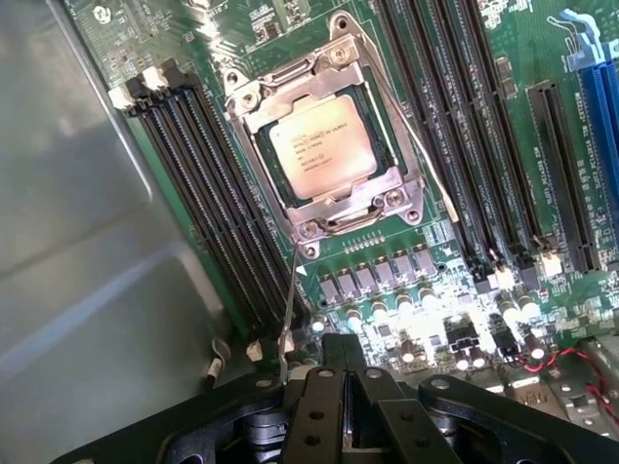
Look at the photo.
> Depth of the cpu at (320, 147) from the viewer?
17.9 cm
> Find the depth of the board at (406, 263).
19.1 cm
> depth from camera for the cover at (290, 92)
17.4 cm
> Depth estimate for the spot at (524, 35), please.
15.9 cm
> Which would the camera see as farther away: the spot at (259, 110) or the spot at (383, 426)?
the spot at (259, 110)
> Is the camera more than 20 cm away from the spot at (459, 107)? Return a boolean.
false
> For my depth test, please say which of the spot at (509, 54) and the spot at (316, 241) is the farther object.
the spot at (316, 241)
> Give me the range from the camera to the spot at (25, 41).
16.0 cm
